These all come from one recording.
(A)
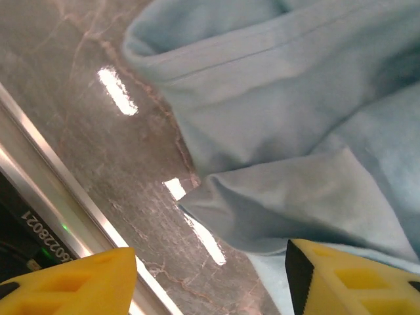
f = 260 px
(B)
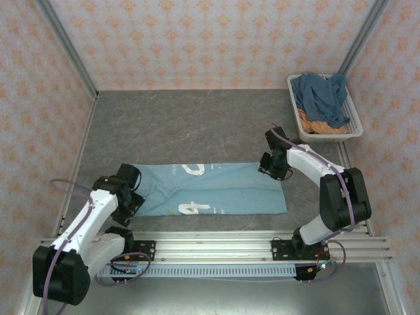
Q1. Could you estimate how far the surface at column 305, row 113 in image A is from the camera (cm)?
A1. Roughly 10.7 cm.

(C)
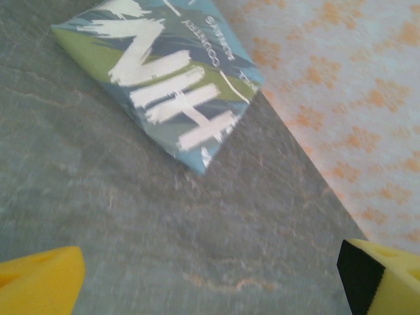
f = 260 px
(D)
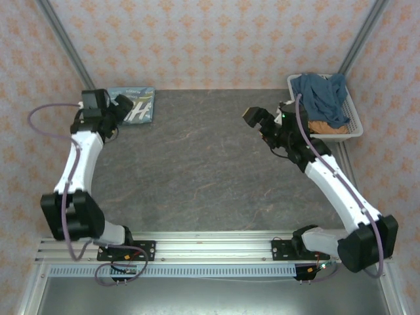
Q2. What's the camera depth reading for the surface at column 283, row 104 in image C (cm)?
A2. Roughly 46.7 cm from the viewpoint.

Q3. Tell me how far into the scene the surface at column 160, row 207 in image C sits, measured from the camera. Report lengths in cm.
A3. Roughly 31.8 cm.

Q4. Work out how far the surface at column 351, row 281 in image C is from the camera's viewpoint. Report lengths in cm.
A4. I'd estimate 8.7 cm.

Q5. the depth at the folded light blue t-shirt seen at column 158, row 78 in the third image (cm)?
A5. I'd estimate 29.6 cm.

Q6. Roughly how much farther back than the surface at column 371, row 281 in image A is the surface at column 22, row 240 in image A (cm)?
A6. Looks like 6.0 cm.

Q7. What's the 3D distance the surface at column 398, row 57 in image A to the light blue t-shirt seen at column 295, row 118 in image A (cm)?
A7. Close to 4.2 cm.

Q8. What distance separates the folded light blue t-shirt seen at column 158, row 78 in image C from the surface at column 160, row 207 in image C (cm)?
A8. Looks like 15.4 cm.

